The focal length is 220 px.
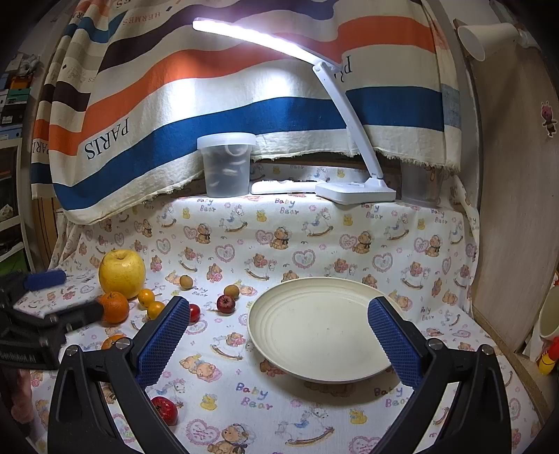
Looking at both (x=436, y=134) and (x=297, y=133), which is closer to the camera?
(x=436, y=134)

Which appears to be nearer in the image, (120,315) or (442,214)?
(120,315)

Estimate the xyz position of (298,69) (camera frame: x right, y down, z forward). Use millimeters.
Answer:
(35, -303, 305)

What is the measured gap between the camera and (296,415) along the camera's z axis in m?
0.138

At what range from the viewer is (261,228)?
1.111 feet

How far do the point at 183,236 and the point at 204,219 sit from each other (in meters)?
0.061

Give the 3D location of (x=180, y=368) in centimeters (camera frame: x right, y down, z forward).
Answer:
(-10.5, 14.2, 17.9)

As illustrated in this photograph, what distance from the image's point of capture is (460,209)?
0.298 meters

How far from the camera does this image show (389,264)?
323mm

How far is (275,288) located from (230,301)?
6.6 cm

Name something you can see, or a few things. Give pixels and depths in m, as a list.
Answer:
- lamp (350,119): 0.291 m

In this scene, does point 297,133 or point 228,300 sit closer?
point 228,300

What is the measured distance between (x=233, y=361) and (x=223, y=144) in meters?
0.306

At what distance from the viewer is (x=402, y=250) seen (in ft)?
1.037

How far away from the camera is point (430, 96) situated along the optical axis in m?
0.202

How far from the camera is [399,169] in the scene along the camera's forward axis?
1.141ft

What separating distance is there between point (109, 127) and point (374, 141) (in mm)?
503

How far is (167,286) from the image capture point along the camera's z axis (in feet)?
1.113
